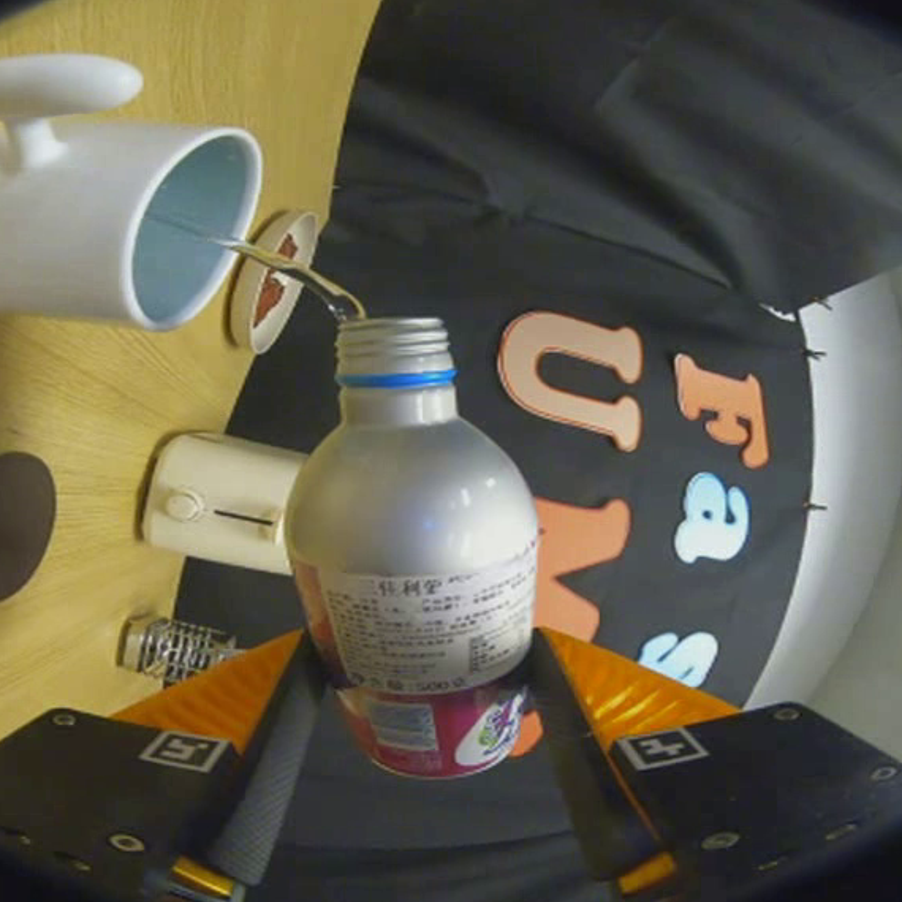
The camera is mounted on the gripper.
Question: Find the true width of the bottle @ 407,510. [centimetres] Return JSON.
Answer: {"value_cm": 5.7}

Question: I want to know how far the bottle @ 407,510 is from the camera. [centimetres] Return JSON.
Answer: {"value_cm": 10.4}

